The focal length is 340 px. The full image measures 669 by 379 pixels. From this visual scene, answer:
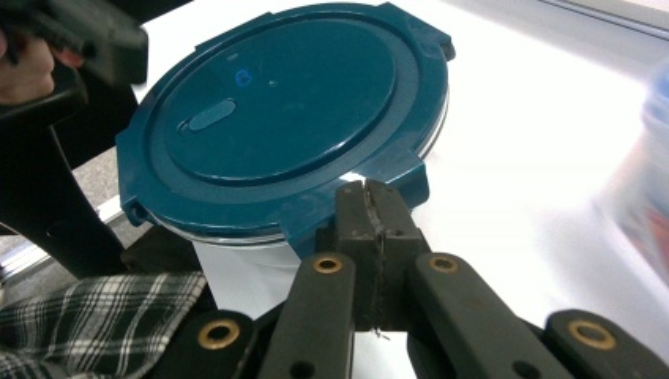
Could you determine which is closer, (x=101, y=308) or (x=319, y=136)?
(x=319, y=136)

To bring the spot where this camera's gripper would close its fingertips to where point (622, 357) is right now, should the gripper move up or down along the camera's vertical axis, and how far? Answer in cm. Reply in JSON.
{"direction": "down", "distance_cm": 1.8}

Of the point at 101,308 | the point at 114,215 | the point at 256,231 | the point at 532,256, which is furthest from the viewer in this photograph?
the point at 114,215

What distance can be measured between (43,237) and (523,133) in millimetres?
497

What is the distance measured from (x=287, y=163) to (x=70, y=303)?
0.967ft

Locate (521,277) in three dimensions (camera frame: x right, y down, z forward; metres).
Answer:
(0.083, 0.039, 0.151)

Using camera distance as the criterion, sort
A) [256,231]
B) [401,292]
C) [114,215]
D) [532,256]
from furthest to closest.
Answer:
1. [114,215]
2. [532,256]
3. [256,231]
4. [401,292]

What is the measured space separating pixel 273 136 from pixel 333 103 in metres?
0.026

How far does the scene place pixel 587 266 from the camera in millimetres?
148

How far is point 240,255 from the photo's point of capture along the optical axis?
0.619 feet

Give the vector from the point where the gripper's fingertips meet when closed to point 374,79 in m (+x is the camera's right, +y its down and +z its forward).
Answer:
(0.007, -0.049, 0.022)

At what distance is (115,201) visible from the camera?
4.078 ft

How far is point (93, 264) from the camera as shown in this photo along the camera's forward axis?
1.419 feet

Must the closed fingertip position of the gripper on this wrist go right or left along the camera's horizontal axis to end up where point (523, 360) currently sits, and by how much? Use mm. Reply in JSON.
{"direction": "right", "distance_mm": 17}

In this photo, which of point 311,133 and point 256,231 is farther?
point 311,133

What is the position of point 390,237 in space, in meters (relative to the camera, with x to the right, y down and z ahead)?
(0.012, 0.011, 0.075)

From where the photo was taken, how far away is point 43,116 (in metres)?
0.311

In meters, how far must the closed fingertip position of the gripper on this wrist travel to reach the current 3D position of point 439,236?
0.075

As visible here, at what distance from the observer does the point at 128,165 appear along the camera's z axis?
137 millimetres

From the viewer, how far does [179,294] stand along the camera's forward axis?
0.276 m

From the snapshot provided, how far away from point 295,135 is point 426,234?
0.089m

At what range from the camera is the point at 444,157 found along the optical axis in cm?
19.9

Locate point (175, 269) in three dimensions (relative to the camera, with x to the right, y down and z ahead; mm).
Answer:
(-150, 76, 324)

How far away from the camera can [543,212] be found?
0.166 meters

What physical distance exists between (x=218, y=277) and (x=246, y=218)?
98mm

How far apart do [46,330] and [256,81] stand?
0.290 metres
